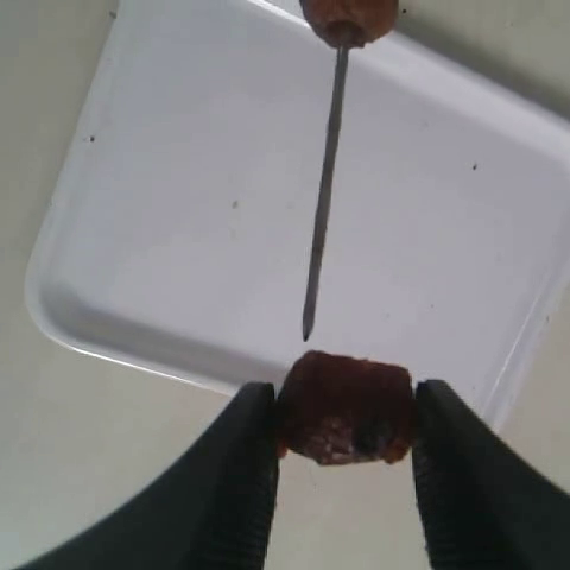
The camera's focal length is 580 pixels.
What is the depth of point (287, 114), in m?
0.284
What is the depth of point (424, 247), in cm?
31.5
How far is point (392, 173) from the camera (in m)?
0.302
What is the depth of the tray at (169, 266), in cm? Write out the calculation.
Real size ~ 26.6 cm
Opposite edges: (72, 141), (561, 293)
Size in the image = sqrt((561 - 72)**2 + (293 - 141)**2) = 512 px
Distance from the camera = focal length * real size / size in the image = 580 * 26.6 / 512 = 30.1 cm
